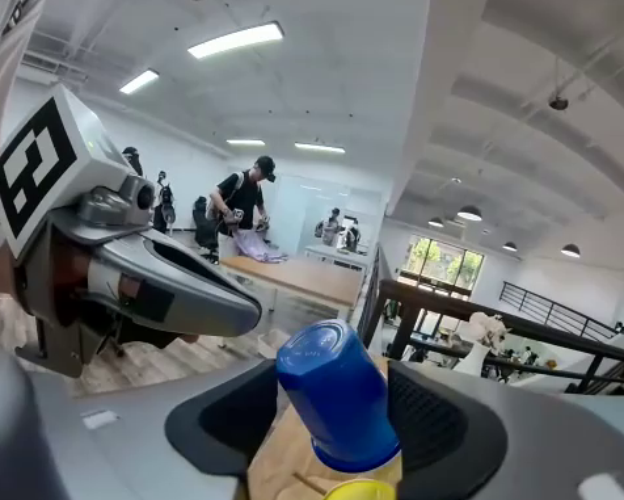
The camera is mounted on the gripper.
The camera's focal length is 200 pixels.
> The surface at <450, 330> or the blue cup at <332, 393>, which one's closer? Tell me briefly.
The blue cup at <332, 393> is in front.
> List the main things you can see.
Gripper, cup, yellow object, person, tables, railing, ceiling lights, window
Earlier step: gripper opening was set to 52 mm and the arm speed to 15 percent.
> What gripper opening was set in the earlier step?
52 mm
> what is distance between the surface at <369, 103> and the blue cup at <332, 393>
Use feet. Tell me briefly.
About 14.6 feet apart.
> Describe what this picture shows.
A gripper holds an upside-down blue cup above a wooden surface in a bright white room, with a person working at a table in the background.
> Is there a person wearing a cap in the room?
Yes, a person in a dark cap is standing by a table.
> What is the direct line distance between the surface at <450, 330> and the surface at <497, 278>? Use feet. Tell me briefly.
I get 9.6 feet.
